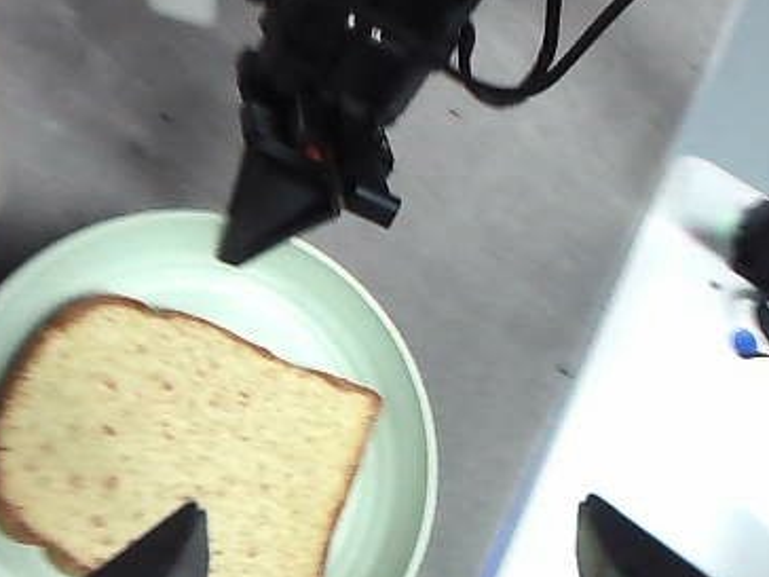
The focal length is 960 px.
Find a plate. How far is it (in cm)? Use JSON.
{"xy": [290, 299], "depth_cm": 48.0}
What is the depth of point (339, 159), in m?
0.380
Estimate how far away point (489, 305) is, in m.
0.525
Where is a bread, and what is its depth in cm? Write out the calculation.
Location: (136, 411)
Edge pixels: (0, 389), (332, 528)
Apparent size = √((332 − 0)² + (528 − 389)²) = 360 px
Real size ≈ 15.2 cm
Depth = focal length × real size ÷ apparent size = 960 × 15.2 ÷ 360 = 40.5 cm
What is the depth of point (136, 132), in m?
0.498
